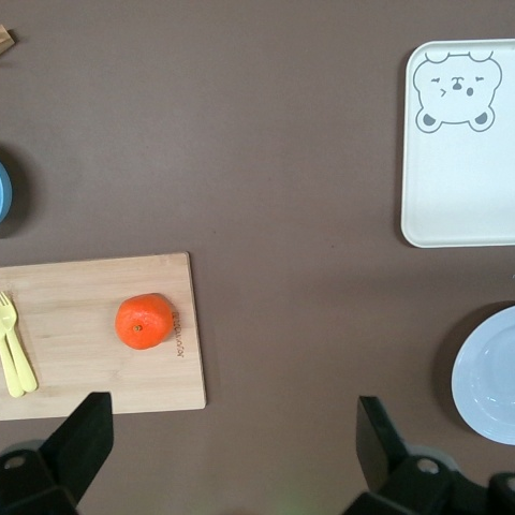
[request] Find the distance between the orange seen at (145, 315) and the camera. Give it in millimeters.
[reply] 541 mm.
[request] how far sideways is the orange seen at (145, 315) from the tool tip
Give it in millimeters.
[reply] Left by 142 mm.
